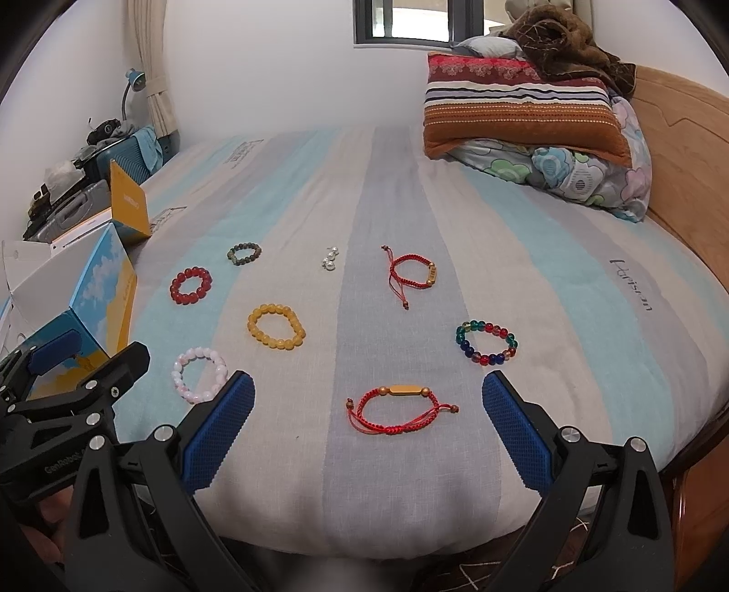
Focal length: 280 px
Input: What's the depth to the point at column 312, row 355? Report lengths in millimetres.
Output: 276 mm
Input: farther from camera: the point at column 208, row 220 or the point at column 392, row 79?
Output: the point at column 392, row 79
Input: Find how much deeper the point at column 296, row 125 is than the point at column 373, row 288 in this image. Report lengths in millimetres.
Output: 748 mm
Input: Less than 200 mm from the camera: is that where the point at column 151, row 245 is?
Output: no
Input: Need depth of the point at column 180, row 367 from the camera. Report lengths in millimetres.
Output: 252 mm
